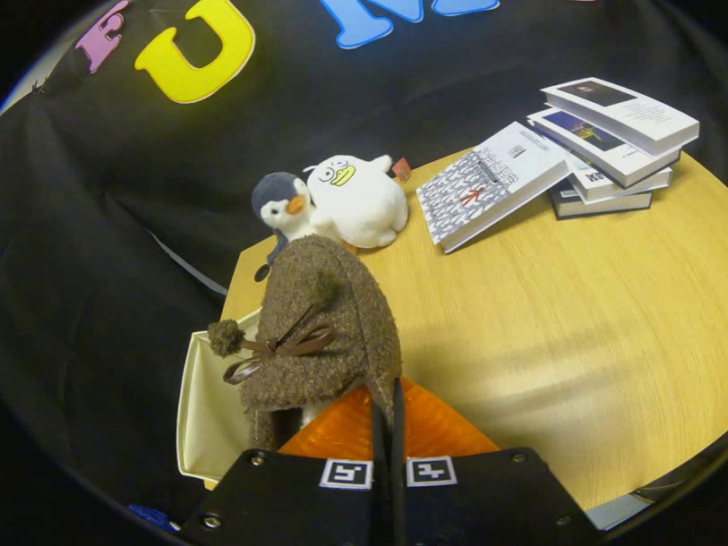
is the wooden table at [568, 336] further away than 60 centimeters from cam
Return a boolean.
False
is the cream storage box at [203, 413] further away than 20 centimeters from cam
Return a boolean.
True
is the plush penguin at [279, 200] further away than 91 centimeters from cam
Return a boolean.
False
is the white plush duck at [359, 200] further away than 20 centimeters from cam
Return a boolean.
True
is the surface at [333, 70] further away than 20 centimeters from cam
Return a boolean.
True
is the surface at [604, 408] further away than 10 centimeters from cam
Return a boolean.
True
